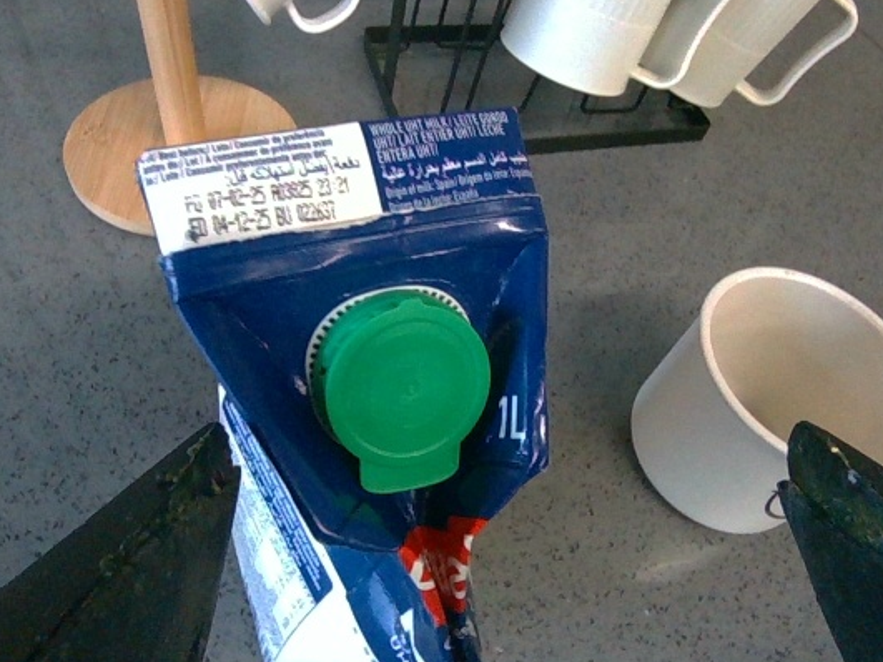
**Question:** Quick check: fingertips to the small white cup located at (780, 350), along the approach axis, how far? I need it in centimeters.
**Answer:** 18.3

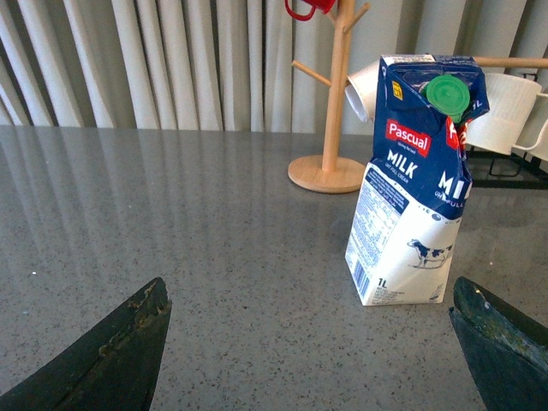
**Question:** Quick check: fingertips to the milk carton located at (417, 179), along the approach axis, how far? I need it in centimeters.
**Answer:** 15.1

